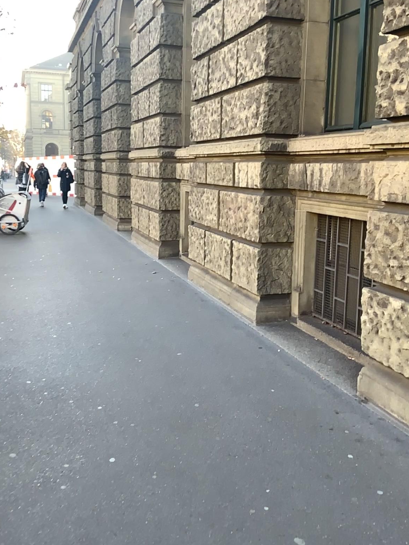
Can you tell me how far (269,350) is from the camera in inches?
187

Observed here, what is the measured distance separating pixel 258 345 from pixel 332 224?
4.04 feet

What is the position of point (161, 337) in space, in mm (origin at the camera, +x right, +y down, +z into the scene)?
(-381, 575, 4982)

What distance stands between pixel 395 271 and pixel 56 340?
2841 mm

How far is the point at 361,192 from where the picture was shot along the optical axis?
156 inches

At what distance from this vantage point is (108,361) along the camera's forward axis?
4.34 metres

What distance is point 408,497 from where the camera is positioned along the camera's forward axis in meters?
2.65

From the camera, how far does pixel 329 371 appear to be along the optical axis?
13.9 ft

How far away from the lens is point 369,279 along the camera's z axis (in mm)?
3685

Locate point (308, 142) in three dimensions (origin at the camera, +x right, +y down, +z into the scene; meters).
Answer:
(0.90, -1.11, 4.74)

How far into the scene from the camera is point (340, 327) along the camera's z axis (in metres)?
4.89

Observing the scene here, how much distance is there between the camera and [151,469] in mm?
2827

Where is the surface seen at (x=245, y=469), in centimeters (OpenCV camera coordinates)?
(21, 98, 285)

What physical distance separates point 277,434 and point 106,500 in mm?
1089

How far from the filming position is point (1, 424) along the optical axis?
3.29 metres

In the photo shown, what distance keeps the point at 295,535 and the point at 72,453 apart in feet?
4.03

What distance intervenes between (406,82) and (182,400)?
2369mm
